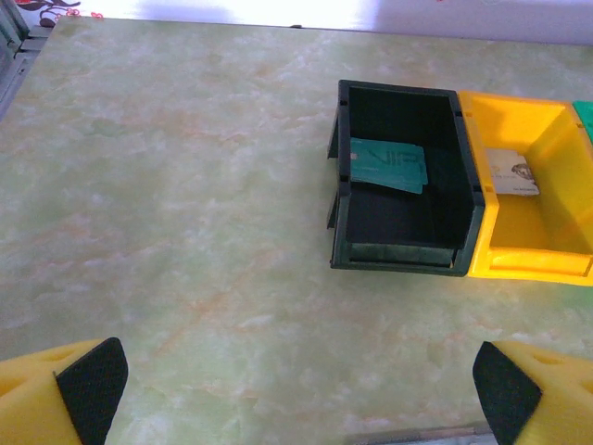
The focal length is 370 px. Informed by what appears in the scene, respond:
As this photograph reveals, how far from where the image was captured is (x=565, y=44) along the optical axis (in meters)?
0.571

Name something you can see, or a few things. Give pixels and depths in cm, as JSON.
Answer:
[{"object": "orange-yellow plastic bin", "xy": [537, 264], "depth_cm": 31.4}, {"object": "blue-green card", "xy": [387, 165], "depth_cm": 39.3}, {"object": "beige card", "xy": [512, 172], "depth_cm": 39.9}, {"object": "black plastic bin", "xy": [398, 255], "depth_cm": 31.0}]

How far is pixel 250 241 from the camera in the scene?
35.0cm

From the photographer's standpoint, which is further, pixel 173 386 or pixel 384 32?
pixel 384 32

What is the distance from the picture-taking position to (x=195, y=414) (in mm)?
273

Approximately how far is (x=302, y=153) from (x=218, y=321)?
205mm

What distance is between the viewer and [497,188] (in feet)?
1.273

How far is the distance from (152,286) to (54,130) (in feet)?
0.758

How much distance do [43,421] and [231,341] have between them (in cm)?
24.1

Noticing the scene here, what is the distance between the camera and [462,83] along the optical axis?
1.623 ft

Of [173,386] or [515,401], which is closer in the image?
[515,401]

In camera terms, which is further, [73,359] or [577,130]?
[577,130]

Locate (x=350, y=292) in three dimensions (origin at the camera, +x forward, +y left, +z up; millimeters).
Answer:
(331, -49, -64)

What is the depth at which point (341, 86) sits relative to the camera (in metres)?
0.355

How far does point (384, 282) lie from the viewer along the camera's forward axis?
1.110 feet

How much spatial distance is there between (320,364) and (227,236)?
0.474 feet

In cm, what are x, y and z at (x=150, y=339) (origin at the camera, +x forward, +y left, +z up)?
(29.9, 12.0, -9.7)

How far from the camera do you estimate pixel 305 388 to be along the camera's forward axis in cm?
28.8
